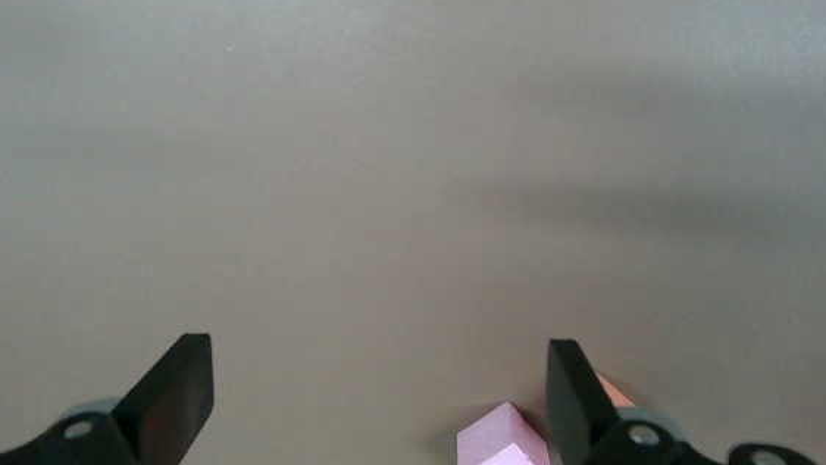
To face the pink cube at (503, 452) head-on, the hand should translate 8.6 cm right and 22.5 cm down.
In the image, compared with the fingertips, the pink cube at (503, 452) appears lower.
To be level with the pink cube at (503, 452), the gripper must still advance 31.0 cm.
